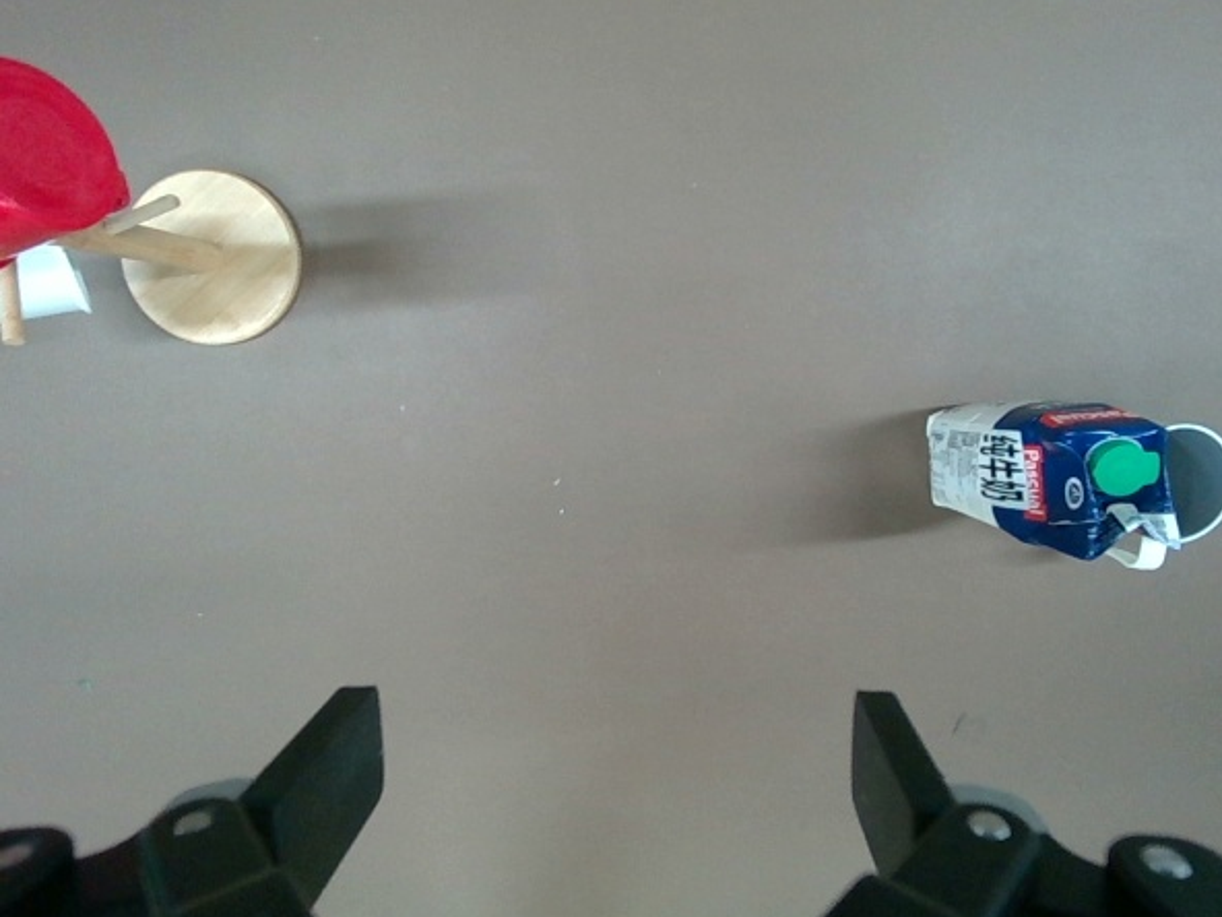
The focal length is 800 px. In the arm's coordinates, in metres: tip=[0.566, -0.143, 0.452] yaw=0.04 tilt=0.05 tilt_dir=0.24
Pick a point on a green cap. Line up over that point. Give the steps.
Green cap: pixel (1121, 467)
Where the gripper would land: (626, 471)
Offset right in the picture ≈ 0.274 m
Offset up in the picture ≈ 0.018 m
Picture right, in the arm's axes = (cos(yaw), sin(yaw)) = (cos(0.04), sin(0.04)) = (0.999, 0.040)
Picture up, in the arm's axes = (-sin(yaw), cos(yaw)) = (-0.040, 0.999)
Move = offset right · picture right + offset up · picture up = 0.274 · (0.999, 0.040) + 0.018 · (-0.040, 0.999) = (0.273, 0.029) m
Target = tip + move = (0.566, -0.143) + (0.273, 0.029) = (0.839, -0.114) m
Distance to move = √(0.273² + 0.029²) = 0.275 m
Lined up to begin with (within 0.02 m)? 0.275 ≥ 0.02, so no
